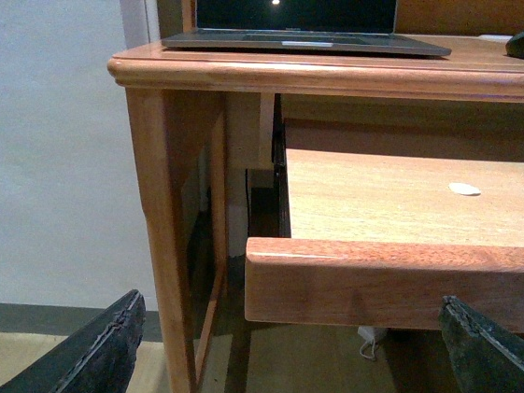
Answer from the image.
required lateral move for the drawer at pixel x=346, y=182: right
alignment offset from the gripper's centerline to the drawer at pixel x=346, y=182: right by 64 mm / down by 51 mm
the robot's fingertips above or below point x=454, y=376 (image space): above
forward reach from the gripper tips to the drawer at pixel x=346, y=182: 207 mm
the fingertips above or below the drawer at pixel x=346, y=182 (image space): below
